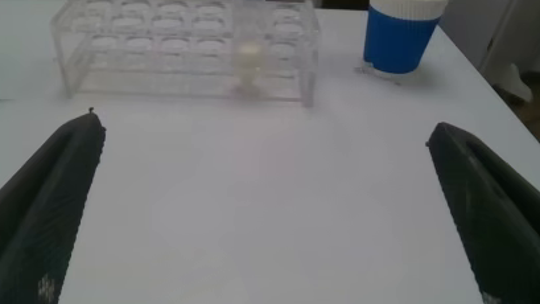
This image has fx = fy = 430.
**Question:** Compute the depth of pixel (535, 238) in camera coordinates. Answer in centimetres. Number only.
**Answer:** 8.8

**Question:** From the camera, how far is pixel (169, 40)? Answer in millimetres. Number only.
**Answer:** 385

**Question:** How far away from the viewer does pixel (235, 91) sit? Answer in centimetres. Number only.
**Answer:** 41.6

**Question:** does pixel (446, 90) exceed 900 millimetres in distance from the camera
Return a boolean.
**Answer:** False

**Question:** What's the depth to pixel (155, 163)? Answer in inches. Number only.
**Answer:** 13.3

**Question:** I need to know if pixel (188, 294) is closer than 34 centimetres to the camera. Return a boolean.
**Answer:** True

